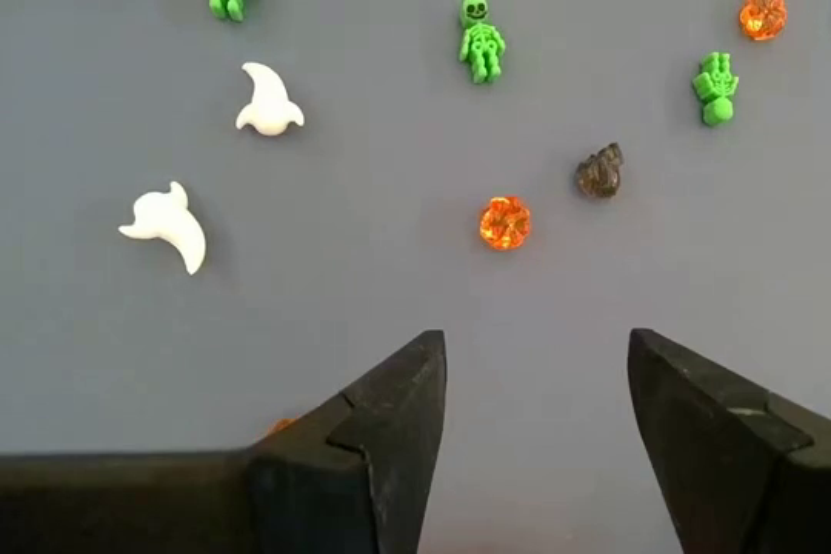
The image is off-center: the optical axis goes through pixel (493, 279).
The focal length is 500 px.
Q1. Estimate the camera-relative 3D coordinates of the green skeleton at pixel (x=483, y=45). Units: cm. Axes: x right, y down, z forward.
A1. (-0.1, -10.0, 21.4)

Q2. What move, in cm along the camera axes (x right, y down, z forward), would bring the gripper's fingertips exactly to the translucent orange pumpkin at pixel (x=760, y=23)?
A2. (13.3, -15.1, 14.9)

